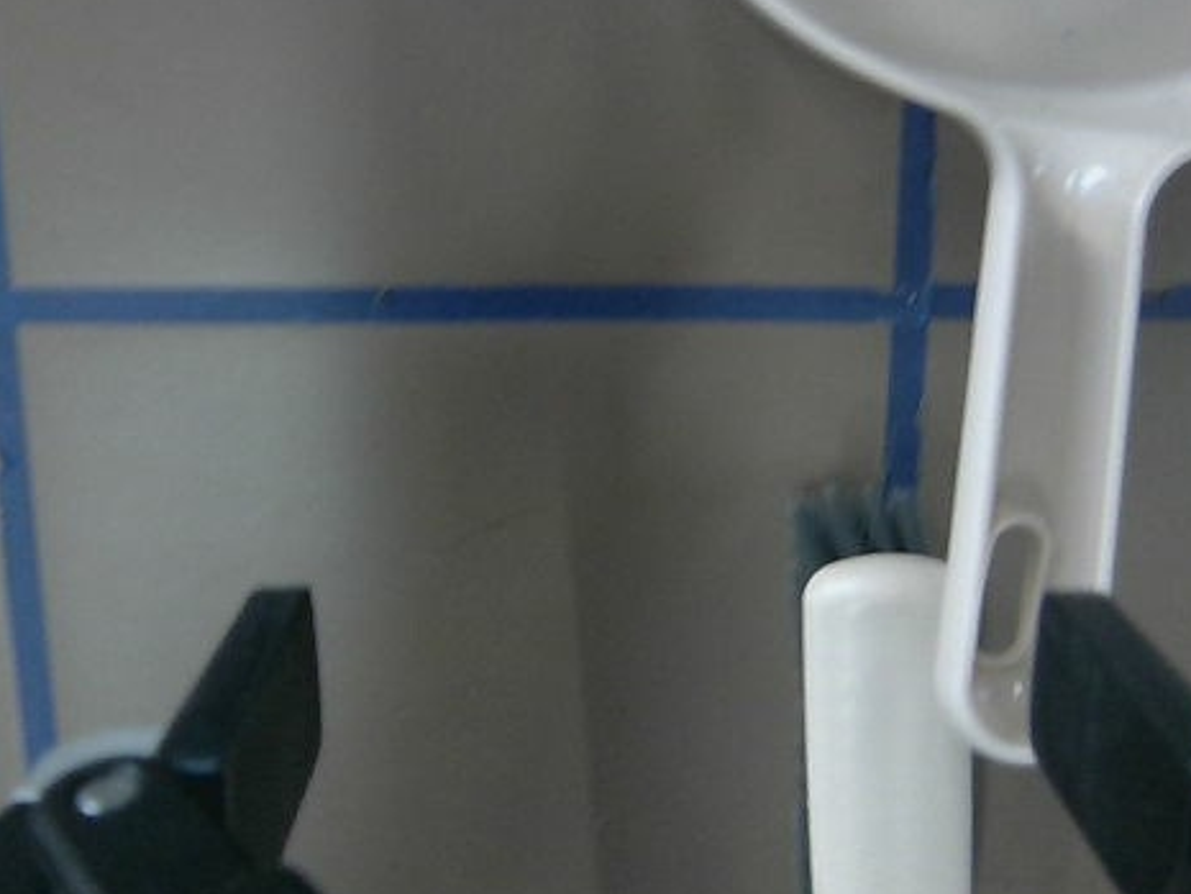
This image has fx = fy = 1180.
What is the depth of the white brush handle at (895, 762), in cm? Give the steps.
Real size ≈ 3.6 cm
Opposite edges: (807, 765), (968, 760)
Size in the image = √((968 − 807)² + (765 − 760)²) = 161 px
Depth = focal length × real size ÷ size in the image = 1180 × 3.6 ÷ 161 = 26.4 cm
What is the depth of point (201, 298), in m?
0.301
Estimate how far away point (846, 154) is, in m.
0.302
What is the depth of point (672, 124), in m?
0.300
